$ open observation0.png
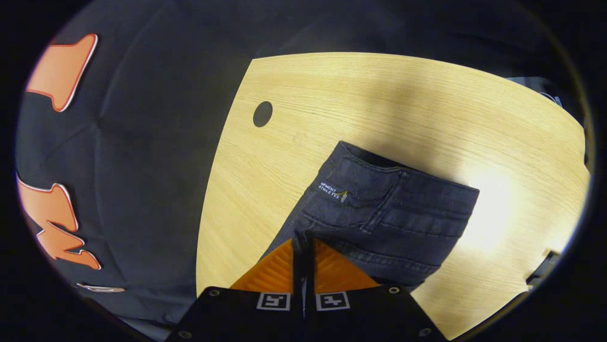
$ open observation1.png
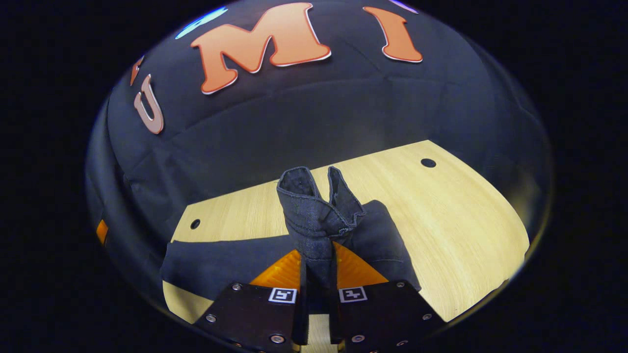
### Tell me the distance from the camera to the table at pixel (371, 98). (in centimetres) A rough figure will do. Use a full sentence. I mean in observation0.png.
The table at pixel (371, 98) sits 23 centimeters from the camera.

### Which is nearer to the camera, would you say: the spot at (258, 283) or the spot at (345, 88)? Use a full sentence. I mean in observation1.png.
The nearer to the camera, of the spot at (258, 283) and the spot at (345, 88), is the spot at (258, 283).

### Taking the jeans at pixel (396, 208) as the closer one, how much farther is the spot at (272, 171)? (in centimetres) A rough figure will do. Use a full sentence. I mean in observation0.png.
The extra depth of the spot at (272, 171) over the jeans at pixel (396, 208) is 15 centimeters.

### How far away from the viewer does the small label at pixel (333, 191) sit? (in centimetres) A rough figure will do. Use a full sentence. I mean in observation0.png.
From where the picture was taken, the small label at pixel (333, 191) is about 23 centimeters away.

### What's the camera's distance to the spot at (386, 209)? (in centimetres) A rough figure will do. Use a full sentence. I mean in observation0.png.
Looking through the camera, the spot at (386, 209) is about 19 centimeters away.

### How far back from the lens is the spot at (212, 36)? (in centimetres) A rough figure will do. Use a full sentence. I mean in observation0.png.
Looking through the camera, the spot at (212, 36) is about 29 centimeters away.

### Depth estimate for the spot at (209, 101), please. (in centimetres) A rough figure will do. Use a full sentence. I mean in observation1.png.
The estimated depth of the spot at (209, 101) from the camera is 32 centimeters.

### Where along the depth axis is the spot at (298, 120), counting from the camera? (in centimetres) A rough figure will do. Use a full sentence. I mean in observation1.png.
The camera is separated from the spot at (298, 120) by 41 centimeters.

